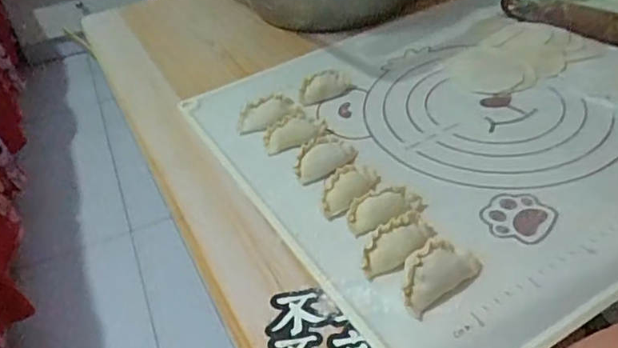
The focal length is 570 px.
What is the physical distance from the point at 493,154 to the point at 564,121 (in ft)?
0.244

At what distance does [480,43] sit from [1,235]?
896 millimetres

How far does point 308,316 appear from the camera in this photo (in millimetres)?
365

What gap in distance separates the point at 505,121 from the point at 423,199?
0.424 ft

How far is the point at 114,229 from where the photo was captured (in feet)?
4.378

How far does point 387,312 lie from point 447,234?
8.1 cm

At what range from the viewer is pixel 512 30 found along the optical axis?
0.618m

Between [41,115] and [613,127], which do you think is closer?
[613,127]

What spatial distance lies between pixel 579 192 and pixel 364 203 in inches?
6.34

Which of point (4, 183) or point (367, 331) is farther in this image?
point (4, 183)

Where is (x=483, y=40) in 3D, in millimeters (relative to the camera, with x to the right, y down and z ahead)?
(190, -145, 620)

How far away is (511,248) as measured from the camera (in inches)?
15.33

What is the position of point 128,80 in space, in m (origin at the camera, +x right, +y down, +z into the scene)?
(-0.197, -0.102, 0.618)

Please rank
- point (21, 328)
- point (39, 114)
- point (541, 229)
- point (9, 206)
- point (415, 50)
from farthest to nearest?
point (39, 114) → point (9, 206) → point (21, 328) → point (415, 50) → point (541, 229)

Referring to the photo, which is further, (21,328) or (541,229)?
(21,328)

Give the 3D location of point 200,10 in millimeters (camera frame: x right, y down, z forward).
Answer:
(-150, -227, 785)

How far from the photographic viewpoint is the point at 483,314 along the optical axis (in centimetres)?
34.7

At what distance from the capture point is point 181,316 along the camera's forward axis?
36.83 inches

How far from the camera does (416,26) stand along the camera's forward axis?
2.131ft

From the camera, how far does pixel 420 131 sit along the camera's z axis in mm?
501

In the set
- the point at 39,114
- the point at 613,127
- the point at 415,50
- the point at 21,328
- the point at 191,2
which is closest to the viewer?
the point at 613,127

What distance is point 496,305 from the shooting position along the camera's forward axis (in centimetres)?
35.2

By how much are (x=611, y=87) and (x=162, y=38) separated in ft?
1.822
